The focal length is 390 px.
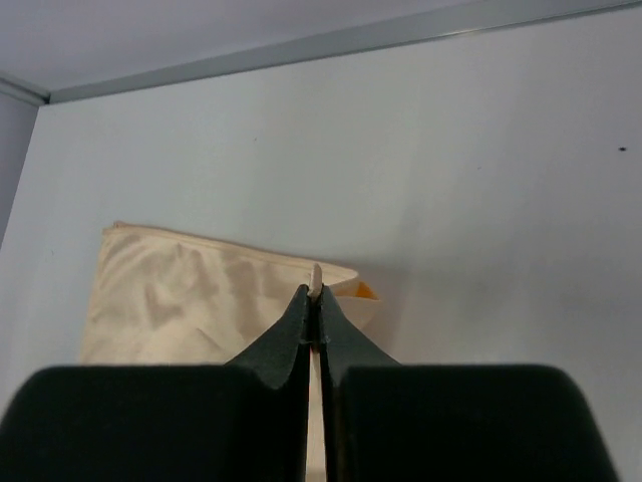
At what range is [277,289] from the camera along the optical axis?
1.004ft

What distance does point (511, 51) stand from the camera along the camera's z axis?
0.242 meters

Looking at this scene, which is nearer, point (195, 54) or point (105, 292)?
point (195, 54)

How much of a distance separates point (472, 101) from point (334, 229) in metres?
0.125

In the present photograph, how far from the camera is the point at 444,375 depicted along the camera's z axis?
0.111 feet

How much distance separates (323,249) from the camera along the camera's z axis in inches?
11.46

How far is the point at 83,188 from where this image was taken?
21.09 inches

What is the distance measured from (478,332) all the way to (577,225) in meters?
0.077

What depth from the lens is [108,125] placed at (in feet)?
1.741

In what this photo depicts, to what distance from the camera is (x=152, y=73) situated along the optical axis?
0.476 meters

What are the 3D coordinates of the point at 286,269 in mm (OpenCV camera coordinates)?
(-26, 21, 306)

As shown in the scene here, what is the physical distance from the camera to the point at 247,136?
1.194ft

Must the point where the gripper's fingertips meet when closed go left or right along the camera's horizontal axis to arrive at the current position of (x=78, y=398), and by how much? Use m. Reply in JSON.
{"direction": "left", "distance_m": 0.018}

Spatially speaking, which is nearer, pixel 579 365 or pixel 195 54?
pixel 579 365

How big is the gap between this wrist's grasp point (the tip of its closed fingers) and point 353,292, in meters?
0.123

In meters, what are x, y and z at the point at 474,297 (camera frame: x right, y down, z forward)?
(0.090, 0.032, 0.225)

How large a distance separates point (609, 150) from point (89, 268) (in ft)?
1.719

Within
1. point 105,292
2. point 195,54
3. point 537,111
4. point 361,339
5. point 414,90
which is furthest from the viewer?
point 105,292

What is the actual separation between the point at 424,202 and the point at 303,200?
99 millimetres

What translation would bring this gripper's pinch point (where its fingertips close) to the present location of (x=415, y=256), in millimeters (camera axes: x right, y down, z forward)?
(63, -12, 101)

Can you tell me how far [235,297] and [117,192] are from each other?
256 mm

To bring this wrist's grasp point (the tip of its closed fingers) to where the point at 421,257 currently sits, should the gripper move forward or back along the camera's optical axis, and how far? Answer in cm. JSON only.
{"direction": "forward", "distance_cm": 9.9}

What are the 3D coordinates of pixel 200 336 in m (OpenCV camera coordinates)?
(-0.105, 0.084, 0.346)

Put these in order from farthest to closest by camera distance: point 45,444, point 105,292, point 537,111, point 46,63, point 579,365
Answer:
point 46,63 > point 105,292 > point 537,111 > point 579,365 > point 45,444

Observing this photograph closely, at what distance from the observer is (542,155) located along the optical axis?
0.220 m

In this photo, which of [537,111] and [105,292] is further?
[105,292]

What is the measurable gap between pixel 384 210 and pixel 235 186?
155 mm
